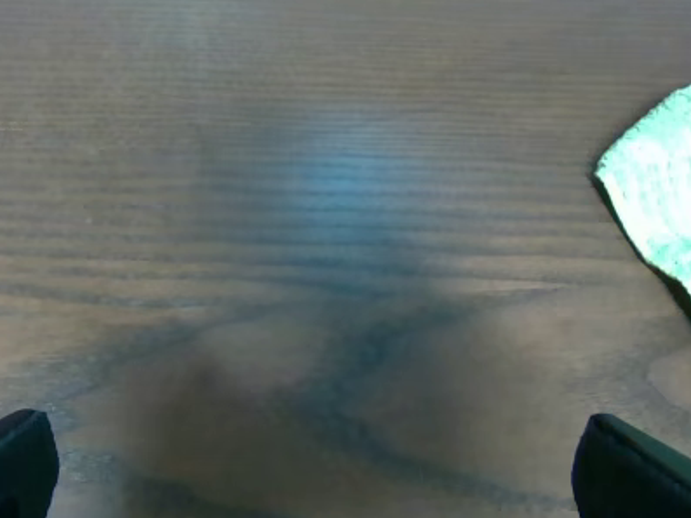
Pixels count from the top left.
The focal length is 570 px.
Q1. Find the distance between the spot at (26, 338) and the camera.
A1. It's about 7.1 inches away.

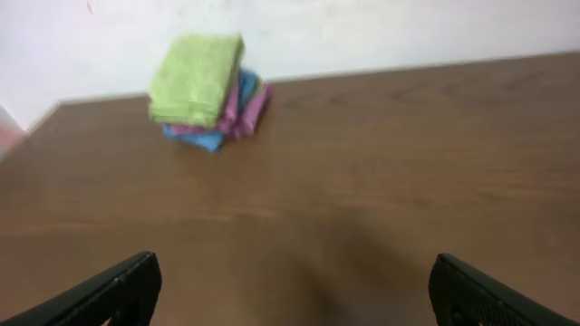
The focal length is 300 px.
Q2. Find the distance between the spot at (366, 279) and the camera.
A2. It's about 11.7 inches away.

